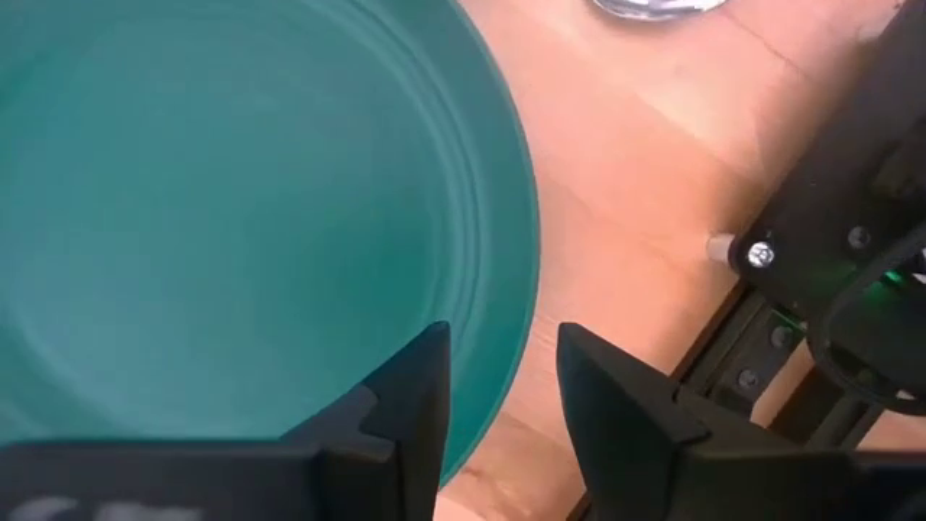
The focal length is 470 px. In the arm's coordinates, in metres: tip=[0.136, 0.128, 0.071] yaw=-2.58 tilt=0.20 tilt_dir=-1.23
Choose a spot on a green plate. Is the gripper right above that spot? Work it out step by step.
Green plate: pixel (268, 197)
Going straight down, the gripper lands at: (481, 278)
Error right in the image ~ -0.083 m
Error up in the image ~ 0.030 m
Image right, in the arm's axes = (cos(yaw), sin(yaw)) = (cos(-2.58), sin(-2.58)) = (-0.846, -0.533)
Image up, in the arm's axes = (-sin(yaw), cos(yaw)) = (0.533, -0.846)
Move = error right * image right + error up * image up = -0.083 * (-0.846, -0.533) + 0.030 * (0.533, -0.846) = (0.086, 0.019) m
Goal = tip + move = (0.136, 0.128) + (0.086, 0.019) = (0.222, 0.147) m
Distance to move = sqrt(0.086**2 + 0.019**2) = 0.088 m
Lined up (within 0.02 m)? 0.088 >= 0.02, so no
